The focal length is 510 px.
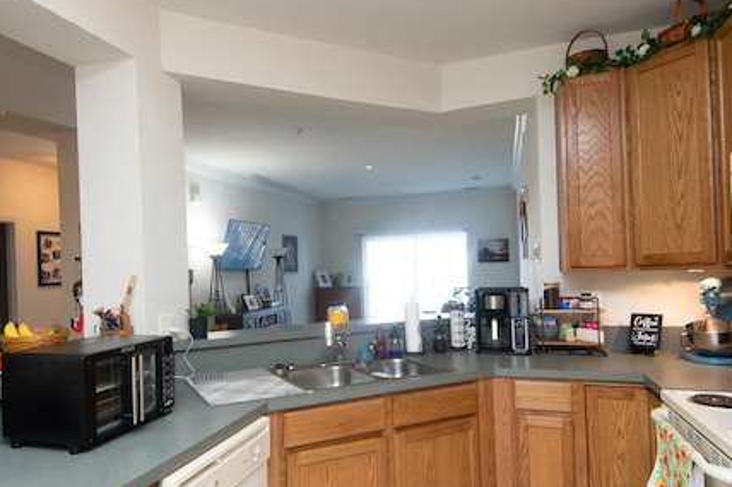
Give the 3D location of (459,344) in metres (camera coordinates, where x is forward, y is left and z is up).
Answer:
(2.88, -0.51, -0.57)

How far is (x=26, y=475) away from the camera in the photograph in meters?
1.15

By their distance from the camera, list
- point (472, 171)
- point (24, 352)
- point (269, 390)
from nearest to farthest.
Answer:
point (24, 352) → point (269, 390) → point (472, 171)

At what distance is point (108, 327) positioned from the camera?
193 cm

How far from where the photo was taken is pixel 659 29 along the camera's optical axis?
2.76 m

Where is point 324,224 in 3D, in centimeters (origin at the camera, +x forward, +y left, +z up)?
(862, 73, 30)

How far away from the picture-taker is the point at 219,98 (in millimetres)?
2619

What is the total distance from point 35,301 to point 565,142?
516 cm

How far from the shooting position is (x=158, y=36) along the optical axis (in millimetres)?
2264

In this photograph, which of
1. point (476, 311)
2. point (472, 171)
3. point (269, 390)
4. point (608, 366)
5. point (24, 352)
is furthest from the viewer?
point (472, 171)

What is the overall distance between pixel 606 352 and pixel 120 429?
2333 mm

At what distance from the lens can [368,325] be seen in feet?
9.40

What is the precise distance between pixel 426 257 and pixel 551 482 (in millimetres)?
6040

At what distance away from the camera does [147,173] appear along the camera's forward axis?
2129mm

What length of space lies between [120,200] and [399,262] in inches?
259

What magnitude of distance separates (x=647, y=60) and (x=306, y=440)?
2215mm

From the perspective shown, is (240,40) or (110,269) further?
(240,40)

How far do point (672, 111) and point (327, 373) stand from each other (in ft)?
6.39

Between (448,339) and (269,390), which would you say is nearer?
(269,390)

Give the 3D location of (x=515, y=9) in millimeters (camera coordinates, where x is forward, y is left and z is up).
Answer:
(2470, -671, 1062)

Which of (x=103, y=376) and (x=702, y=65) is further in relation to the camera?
(x=702, y=65)

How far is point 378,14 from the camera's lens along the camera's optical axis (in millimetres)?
2435

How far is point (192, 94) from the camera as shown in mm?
2565
